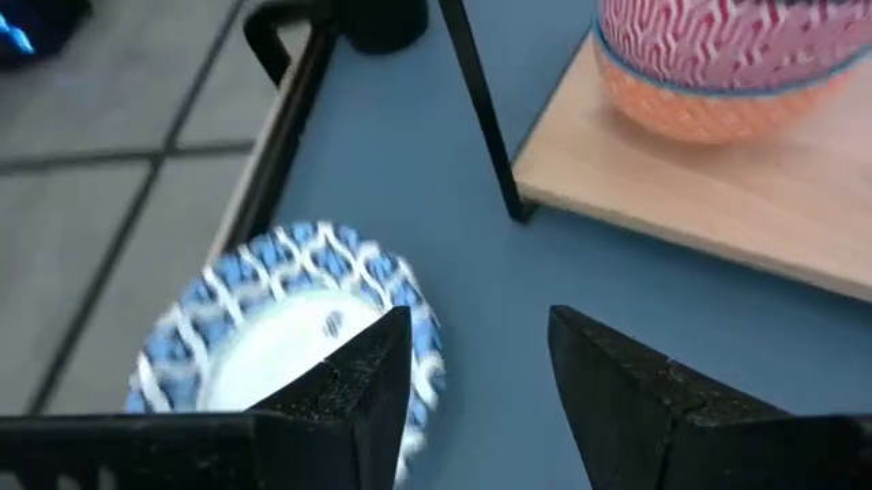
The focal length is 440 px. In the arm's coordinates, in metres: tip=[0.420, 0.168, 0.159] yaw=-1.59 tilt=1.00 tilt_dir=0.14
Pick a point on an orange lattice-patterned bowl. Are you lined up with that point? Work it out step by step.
Orange lattice-patterned bowl: pixel (701, 116)
Going straight down, the gripper lands at: (532, 448)
Gap right in the picture ≈ 0.097 m
Gap up in the picture ≈ 0.113 m
Picture right, in the arm's axes = (cos(yaw), sin(yaw)) = (cos(-1.59), sin(-1.59)) = (-0.019, -1.000)
Picture up, in the arm's axes = (-sin(yaw), cos(yaw)) = (1.000, -0.019)
Move = gap right × picture right + gap up × picture up = 0.097 × (-0.019, -1.000) + 0.113 × (1.000, -0.019) = (0.111, -0.099) m
Goal = tip + move = (0.420, 0.168) + (0.111, -0.099) = (0.531, 0.069) m
Distance to move = √(0.111² + (-0.099)²) = 0.149 m
Lined up (within 0.02 m)? 0.149 ≥ 0.02, so no
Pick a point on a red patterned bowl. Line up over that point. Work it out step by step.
Red patterned bowl: pixel (701, 42)
Going straight down, the gripper lands at: (532, 448)
Gap right in the picture ≈ 0.089 m
Gap up in the picture ≈ 0.111 m
Picture right, in the arm's axes = (cos(yaw), sin(yaw)) = (cos(-1.59), sin(-1.59)) = (-0.019, -1.000)
Picture up, in the arm's axes = (-sin(yaw), cos(yaw)) = (1.000, -0.019)
Move = gap right × picture right + gap up × picture up = 0.089 × (-0.019, -1.000) + 0.111 × (1.000, -0.019) = (0.109, -0.091) m
Goal = tip + move = (0.420, 0.168) + (0.109, -0.091) = (0.529, 0.077) m
Distance to move = √(0.109² + (-0.091)²) = 0.142 m
Lined up before the move (within 0.02 m)? 0.142 ≥ 0.02, so no
